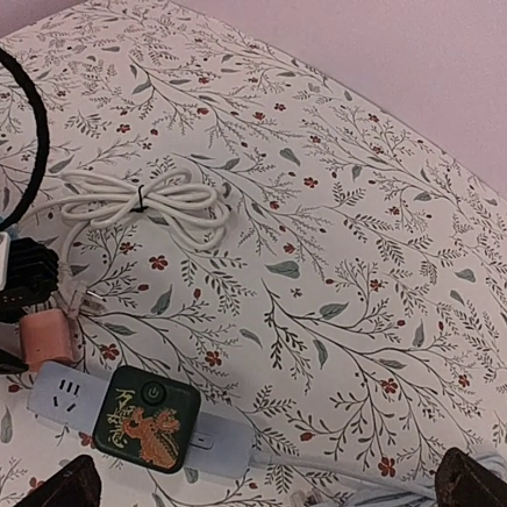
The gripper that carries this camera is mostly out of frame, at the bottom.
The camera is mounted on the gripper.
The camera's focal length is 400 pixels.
- need to line the fingers up with the pink charger, which way, left or right?
= left
- how much further forward from the jaw tips to the pink charger
I need it in centimeters.
= 17.7
